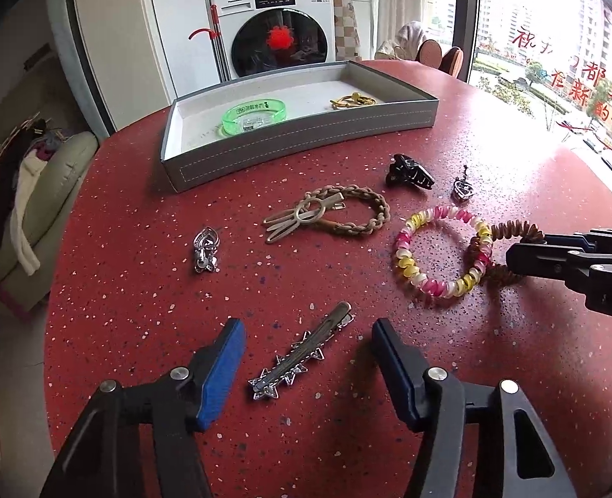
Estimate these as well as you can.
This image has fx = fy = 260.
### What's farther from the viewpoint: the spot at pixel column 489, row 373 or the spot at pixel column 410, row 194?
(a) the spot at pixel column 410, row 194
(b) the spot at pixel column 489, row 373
a

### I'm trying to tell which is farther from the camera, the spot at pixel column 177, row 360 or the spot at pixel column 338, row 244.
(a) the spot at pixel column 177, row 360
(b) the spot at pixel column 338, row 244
b

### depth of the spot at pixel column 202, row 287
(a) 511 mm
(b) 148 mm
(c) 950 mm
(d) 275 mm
b

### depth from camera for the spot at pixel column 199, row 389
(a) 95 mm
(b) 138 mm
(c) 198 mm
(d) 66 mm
d

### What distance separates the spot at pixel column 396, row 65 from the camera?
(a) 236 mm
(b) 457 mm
b

